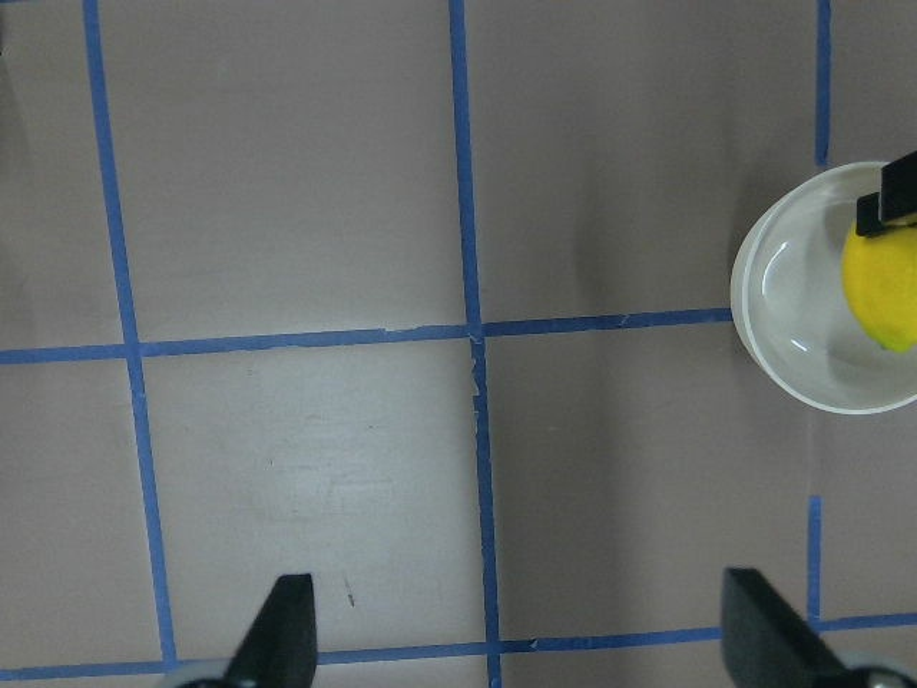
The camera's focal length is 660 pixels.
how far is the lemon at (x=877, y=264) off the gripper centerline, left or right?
right by 22 cm
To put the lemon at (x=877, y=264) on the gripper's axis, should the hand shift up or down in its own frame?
up
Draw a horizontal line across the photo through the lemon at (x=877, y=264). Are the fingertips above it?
no
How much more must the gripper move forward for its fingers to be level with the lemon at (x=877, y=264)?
around 22 cm
